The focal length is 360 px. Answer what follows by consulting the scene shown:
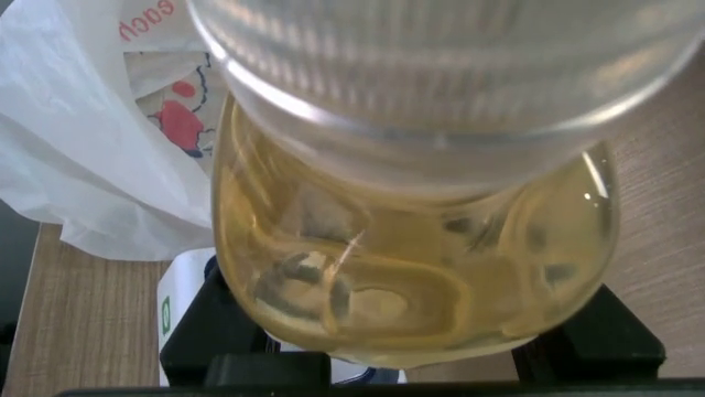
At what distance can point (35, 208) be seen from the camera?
18.6 centimetres

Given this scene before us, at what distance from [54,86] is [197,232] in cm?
10.4

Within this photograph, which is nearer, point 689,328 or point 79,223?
point 79,223

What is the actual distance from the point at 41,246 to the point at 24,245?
0.011m

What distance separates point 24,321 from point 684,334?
497 mm

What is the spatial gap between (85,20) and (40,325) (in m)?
0.159

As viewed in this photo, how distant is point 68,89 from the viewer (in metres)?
0.185

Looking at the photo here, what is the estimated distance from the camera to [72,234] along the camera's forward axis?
19.2cm

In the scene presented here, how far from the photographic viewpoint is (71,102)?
186 millimetres

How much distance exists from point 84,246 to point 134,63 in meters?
0.145

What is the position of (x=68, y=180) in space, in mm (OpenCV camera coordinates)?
(-154, -9, 195)

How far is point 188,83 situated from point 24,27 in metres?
0.116

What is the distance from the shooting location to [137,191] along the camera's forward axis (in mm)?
201

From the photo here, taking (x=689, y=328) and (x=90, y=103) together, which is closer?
(x=90, y=103)

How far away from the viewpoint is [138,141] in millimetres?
191

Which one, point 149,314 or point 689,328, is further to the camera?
point 689,328

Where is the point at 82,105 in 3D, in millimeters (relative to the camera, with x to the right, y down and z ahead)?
(-140, -48, 186)

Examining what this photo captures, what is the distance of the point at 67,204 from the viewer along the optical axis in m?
0.191

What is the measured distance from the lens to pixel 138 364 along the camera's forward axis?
19.1cm

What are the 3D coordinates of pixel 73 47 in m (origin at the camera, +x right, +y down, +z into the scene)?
(-0.139, -0.075, 0.179)

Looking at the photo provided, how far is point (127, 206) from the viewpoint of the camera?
8.10 inches
